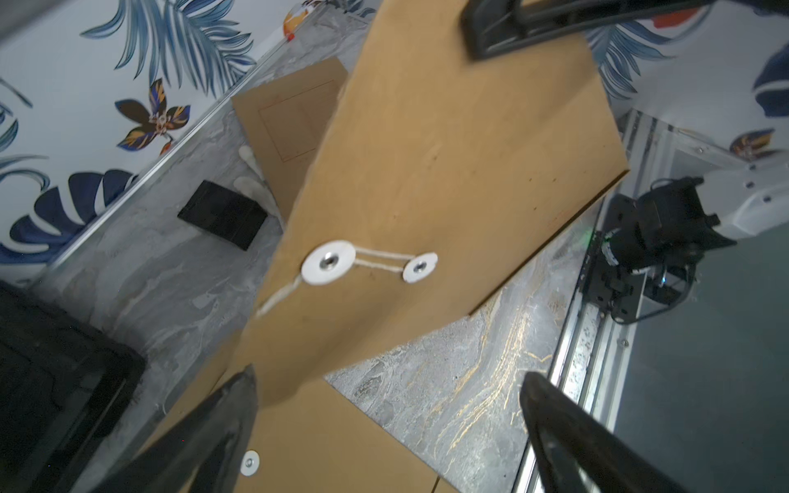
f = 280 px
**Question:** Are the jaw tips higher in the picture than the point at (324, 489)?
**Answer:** Yes.

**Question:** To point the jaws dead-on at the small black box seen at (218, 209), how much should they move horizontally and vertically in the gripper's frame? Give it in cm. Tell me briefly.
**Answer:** You'd move 26.2 centimeters to the left and 7.4 centimeters down.

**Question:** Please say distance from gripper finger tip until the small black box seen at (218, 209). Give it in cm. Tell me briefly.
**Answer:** approx 43.1 centimeters

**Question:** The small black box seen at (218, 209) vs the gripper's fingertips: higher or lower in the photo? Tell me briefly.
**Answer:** The small black box seen at (218, 209) is higher in the photo.

